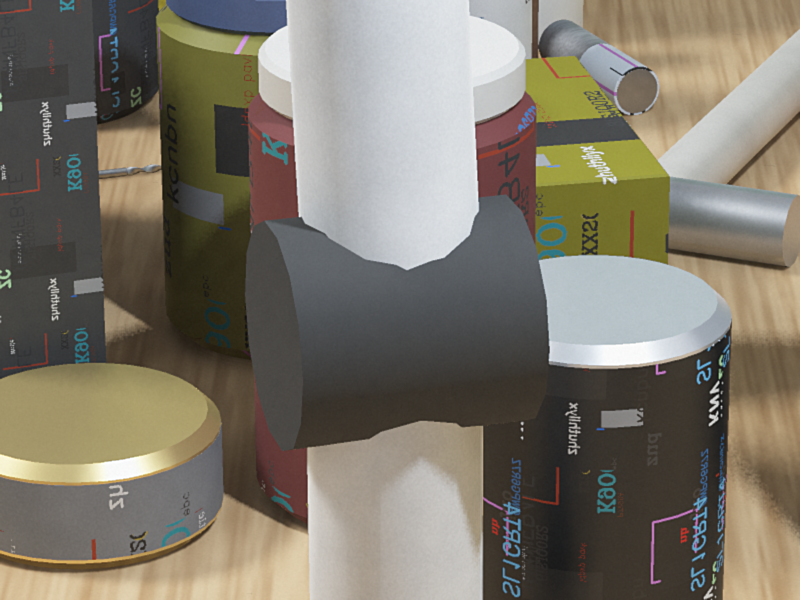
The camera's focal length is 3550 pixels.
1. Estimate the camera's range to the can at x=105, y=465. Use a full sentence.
Looking through the camera, the can at x=105, y=465 is about 1063 mm away.
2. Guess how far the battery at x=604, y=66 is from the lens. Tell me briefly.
The camera depth at the battery at x=604, y=66 is 1460 mm.
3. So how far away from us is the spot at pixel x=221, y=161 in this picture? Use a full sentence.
The distance between the lens and the spot at pixel x=221, y=161 is 1193 mm.
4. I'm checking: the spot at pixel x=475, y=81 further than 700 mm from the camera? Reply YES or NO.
YES
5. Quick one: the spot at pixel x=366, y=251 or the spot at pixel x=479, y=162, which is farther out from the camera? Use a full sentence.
Ranking the spot at pixel x=479, y=162 and the spot at pixel x=366, y=251 by depth, the farther comes out as the spot at pixel x=479, y=162.
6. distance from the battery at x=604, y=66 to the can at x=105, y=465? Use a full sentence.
The vector from the battery at x=604, y=66 to the can at x=105, y=465 has a length of 456 mm.
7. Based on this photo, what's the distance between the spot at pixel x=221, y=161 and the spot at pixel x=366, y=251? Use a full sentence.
The distance of the spot at pixel x=221, y=161 from the spot at pixel x=366, y=251 is about 344 mm.
